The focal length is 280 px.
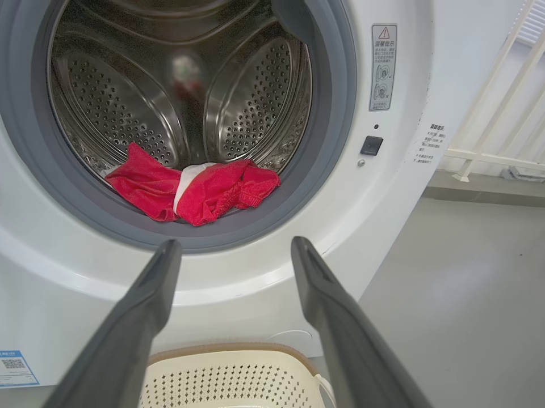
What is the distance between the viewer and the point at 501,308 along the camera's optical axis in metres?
0.959

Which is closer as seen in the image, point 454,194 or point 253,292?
point 253,292

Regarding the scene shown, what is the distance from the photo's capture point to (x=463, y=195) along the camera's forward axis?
1498 mm

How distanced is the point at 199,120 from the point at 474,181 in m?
1.597

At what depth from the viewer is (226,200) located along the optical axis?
38.3cm

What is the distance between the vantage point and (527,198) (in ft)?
5.292

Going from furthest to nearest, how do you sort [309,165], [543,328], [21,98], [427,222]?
[427,222], [543,328], [309,165], [21,98]

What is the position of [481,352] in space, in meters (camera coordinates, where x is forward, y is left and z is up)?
(0.791, -0.583, -0.416)

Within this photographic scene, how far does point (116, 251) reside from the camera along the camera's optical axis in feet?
1.037

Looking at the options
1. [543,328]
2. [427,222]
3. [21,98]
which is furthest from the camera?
[427,222]

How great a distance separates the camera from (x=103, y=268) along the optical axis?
12.75 inches

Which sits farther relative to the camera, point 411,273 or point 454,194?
point 454,194

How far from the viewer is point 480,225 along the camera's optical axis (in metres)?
1.365

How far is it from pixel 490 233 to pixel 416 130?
4.362ft

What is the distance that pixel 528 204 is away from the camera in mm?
1643

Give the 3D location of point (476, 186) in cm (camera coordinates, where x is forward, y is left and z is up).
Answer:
(154.2, -106.6, 9.2)

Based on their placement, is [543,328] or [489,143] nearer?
[543,328]

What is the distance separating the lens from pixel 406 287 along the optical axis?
947 millimetres

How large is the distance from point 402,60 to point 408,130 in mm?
74

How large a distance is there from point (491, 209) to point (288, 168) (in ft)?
5.168

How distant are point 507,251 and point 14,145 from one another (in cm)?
161.4

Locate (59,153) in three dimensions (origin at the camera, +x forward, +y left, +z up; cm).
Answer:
(25.5, 21.1, 5.0)

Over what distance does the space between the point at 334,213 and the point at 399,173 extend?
0.294ft
